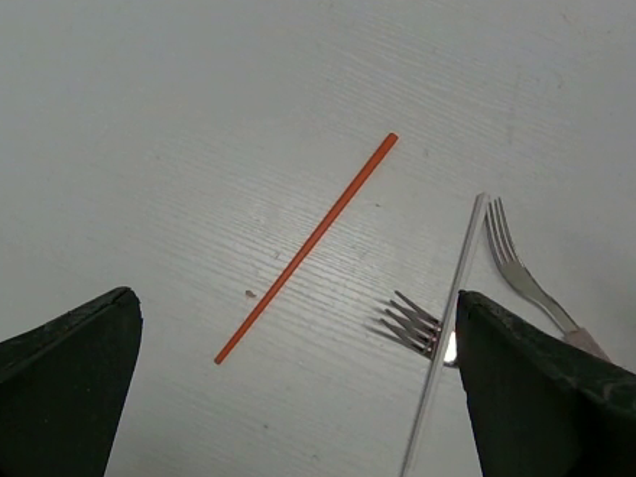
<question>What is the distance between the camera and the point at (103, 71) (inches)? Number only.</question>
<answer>14.6</answer>
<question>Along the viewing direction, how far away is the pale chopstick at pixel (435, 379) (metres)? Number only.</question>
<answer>0.357</answer>
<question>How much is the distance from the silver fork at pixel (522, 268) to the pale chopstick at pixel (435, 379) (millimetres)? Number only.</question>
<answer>97</answer>
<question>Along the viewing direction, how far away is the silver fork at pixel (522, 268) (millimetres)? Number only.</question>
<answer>381</answer>
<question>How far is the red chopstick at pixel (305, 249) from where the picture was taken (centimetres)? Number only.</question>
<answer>36.2</answer>
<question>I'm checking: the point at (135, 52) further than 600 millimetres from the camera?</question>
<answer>no</answer>
